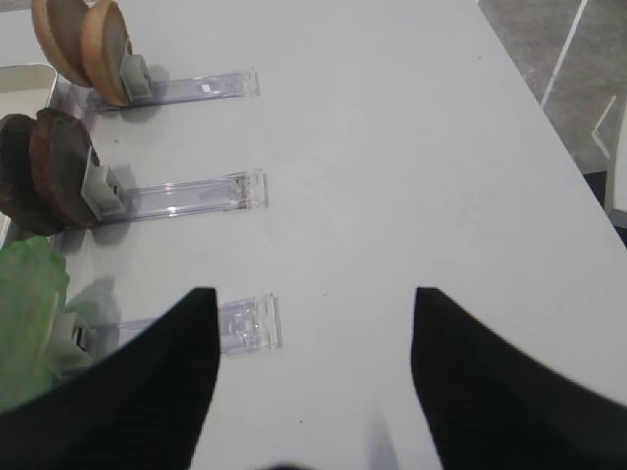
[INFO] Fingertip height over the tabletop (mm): 205
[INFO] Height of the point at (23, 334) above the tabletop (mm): 66
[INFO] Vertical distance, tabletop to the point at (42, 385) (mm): 33
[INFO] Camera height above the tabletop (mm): 319
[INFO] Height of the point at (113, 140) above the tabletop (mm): 0
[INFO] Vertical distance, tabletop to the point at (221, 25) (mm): 0
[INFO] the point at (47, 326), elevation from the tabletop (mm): 51
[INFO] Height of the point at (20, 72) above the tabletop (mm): 22
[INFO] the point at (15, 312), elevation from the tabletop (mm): 78
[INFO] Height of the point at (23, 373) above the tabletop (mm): 57
